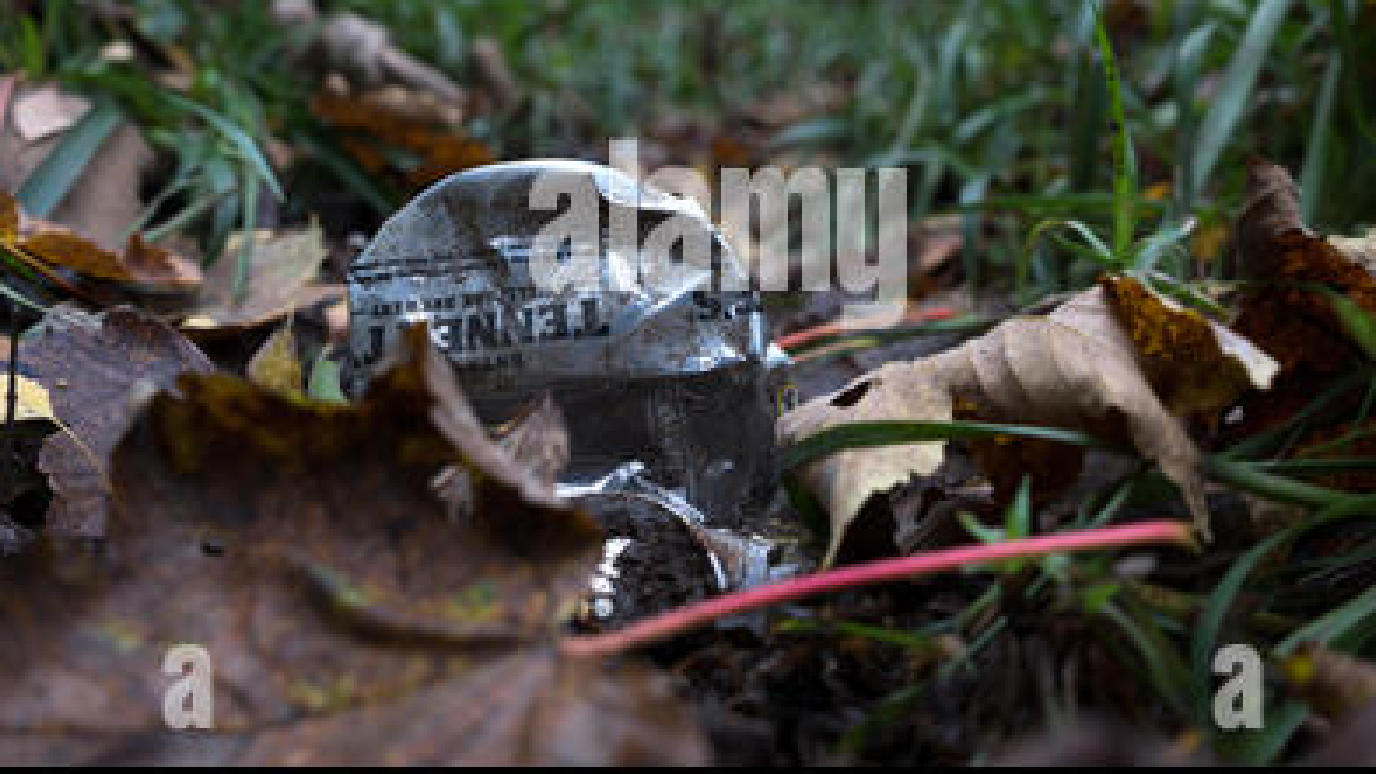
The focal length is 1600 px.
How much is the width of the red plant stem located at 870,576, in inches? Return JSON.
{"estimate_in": 0.1}

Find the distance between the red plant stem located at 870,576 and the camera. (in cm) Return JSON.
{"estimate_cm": 23.0}

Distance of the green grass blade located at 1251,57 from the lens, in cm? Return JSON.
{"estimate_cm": 43.6}

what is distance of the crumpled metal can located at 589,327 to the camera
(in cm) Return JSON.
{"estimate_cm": 29.9}

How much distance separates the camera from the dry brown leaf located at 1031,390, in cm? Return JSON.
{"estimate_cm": 26.0}

